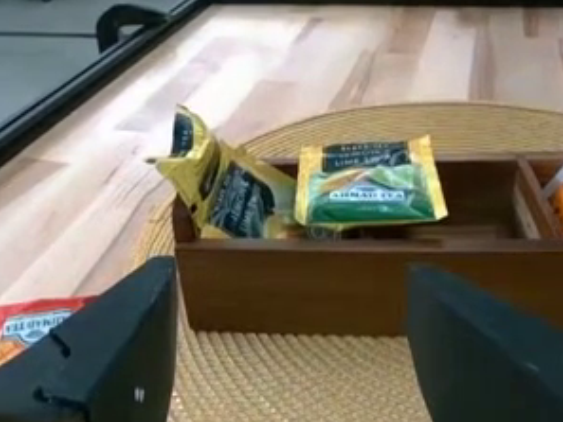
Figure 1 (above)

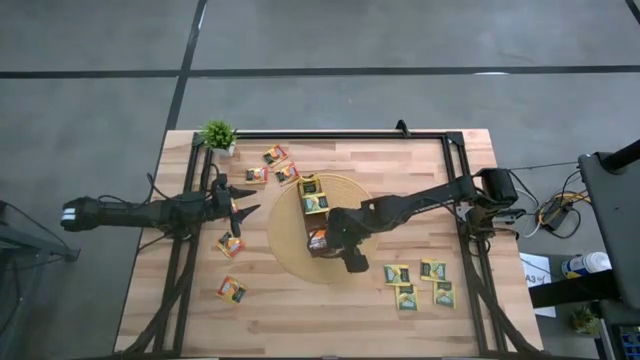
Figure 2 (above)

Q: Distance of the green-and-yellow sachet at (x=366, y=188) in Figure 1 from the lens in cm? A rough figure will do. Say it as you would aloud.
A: twenty-eight centimetres
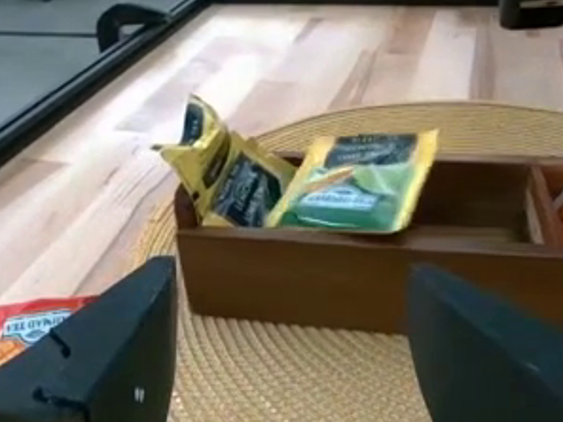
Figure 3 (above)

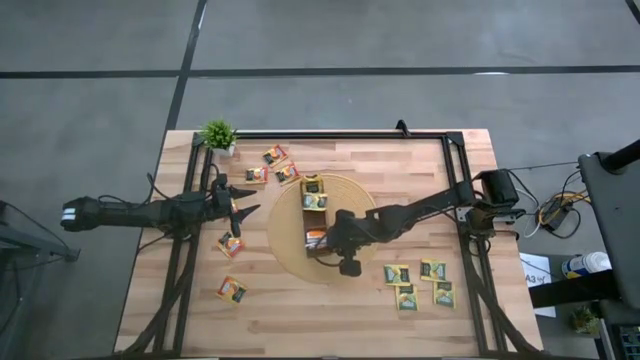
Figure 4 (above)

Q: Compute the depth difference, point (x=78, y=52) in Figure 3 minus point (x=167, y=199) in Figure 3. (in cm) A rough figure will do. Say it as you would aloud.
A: two hundred sixty-two centimetres
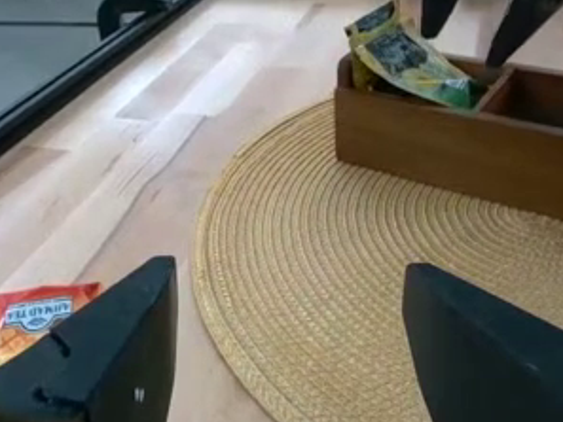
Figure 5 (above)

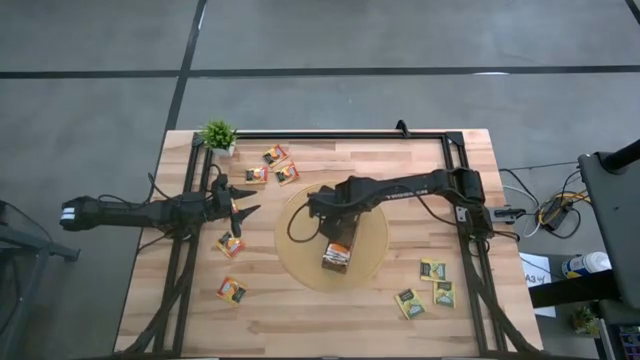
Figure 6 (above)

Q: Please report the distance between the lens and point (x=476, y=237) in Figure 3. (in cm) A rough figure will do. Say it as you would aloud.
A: thirty-two centimetres
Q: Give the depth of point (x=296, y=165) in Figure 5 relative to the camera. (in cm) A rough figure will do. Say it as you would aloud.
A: thirty-eight centimetres
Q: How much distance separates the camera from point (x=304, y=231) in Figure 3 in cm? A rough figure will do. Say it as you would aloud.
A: twenty-six centimetres
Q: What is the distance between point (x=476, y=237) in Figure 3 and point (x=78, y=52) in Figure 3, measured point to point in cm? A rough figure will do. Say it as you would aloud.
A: three hundred two centimetres
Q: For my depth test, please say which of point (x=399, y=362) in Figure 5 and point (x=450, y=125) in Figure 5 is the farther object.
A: point (x=450, y=125) in Figure 5
